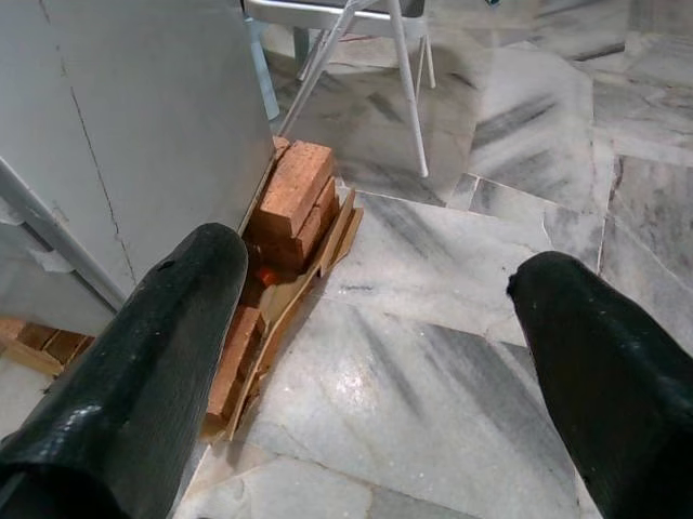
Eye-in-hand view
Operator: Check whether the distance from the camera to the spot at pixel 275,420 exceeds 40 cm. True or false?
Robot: True.
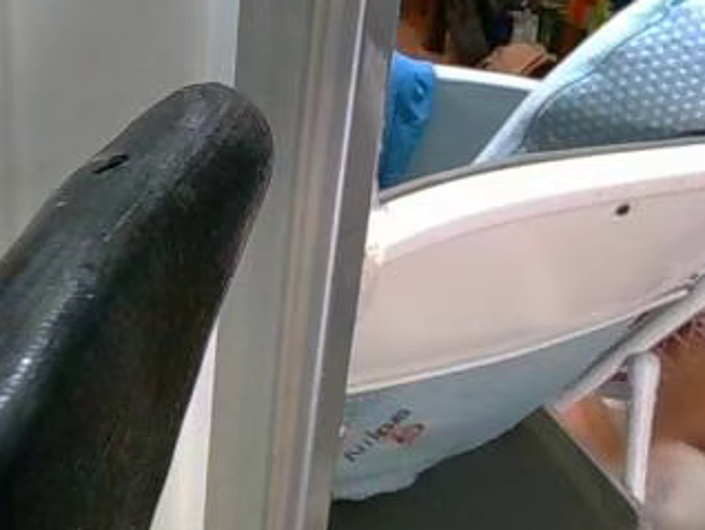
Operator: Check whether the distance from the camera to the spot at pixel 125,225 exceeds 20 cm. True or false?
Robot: False.
